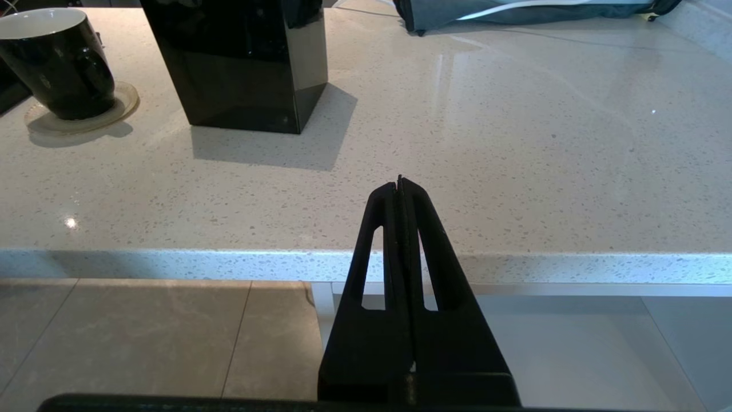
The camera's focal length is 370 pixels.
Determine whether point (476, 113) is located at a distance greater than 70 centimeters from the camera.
No.
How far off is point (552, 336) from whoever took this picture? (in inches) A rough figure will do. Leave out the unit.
43
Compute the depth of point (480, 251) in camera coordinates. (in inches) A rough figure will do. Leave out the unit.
11
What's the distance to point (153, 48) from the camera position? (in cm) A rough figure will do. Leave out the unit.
52
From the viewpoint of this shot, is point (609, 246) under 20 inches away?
Yes.
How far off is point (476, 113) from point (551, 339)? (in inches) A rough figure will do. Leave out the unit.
38
